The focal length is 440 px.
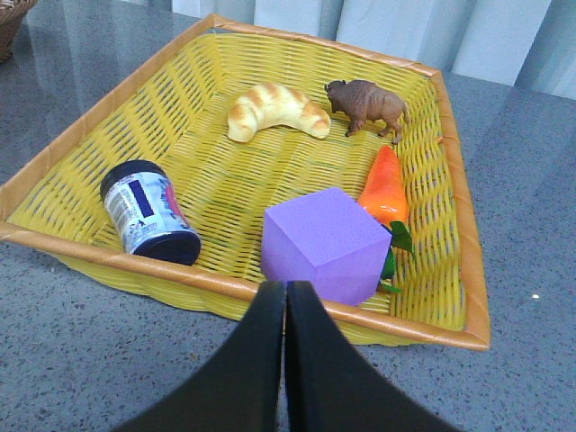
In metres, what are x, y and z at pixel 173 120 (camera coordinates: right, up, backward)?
(-0.107, 0.082, -0.426)

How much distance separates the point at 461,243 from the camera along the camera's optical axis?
0.292m

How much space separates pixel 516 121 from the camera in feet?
1.943

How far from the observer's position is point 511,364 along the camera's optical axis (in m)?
0.308

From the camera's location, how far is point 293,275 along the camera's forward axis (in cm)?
28.1

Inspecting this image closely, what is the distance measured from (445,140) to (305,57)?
0.209 metres

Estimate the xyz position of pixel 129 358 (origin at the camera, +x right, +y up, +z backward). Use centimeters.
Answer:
(-9.5, -9.3, -27.2)

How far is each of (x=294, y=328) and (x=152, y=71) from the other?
36.2 cm

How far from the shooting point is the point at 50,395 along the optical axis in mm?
250

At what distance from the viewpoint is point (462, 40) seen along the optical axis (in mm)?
671

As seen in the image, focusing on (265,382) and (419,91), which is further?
(419,91)

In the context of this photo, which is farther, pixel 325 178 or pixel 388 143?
pixel 388 143

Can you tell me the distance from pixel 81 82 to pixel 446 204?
0.416m

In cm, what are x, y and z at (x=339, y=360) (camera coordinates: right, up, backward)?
(0.9, -2.6, -7.6)

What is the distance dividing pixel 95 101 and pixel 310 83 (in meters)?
0.242

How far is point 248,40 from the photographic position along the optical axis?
516mm

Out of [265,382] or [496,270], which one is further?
[496,270]

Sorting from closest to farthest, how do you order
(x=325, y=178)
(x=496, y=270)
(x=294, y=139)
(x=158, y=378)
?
(x=158, y=378) → (x=496, y=270) → (x=325, y=178) → (x=294, y=139)

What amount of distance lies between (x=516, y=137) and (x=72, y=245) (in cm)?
52.7

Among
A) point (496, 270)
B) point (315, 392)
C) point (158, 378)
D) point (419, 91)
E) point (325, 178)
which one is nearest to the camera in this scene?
point (315, 392)

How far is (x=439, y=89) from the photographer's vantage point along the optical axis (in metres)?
0.480

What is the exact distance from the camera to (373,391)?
6.6cm

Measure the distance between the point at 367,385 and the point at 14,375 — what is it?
26.0 centimetres
